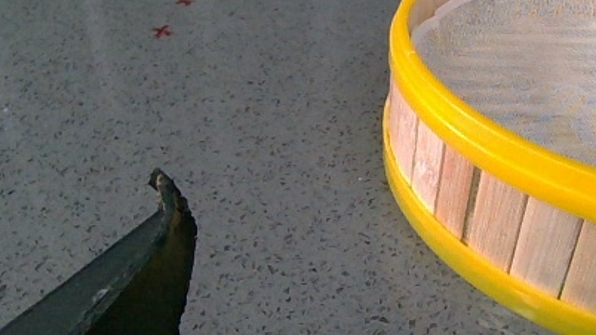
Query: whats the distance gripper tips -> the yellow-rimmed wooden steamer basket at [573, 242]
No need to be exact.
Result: 101 mm
